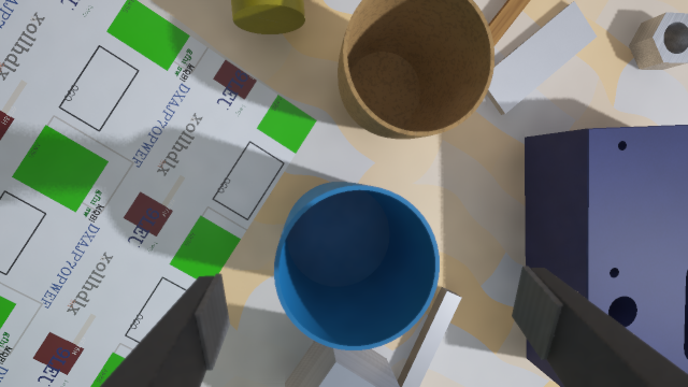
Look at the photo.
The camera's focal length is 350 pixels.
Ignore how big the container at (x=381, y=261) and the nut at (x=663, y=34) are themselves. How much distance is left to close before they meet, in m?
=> 0.165 meters
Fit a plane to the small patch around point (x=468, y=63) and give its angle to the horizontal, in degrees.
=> 87 deg
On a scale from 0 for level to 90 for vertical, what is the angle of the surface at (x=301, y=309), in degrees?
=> 89 deg
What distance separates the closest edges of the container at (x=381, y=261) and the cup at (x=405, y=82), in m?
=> 0.021 meters
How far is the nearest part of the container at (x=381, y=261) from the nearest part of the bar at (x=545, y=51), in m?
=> 0.081 meters
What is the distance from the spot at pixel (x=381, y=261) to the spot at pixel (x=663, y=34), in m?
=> 0.191 meters
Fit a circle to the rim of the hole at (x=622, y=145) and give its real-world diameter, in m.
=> 0.004 meters
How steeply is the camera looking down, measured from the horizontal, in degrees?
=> 81 deg
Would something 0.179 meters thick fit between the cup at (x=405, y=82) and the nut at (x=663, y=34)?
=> no
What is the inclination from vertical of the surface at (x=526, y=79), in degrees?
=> 90 deg
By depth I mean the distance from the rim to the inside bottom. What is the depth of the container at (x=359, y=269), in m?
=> 0.059 meters
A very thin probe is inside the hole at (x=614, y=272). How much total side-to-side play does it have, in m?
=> 0.005 meters
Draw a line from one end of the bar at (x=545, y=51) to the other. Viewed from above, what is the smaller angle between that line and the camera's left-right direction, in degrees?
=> 39 deg
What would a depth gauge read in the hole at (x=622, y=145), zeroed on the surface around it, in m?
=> 0.004 meters
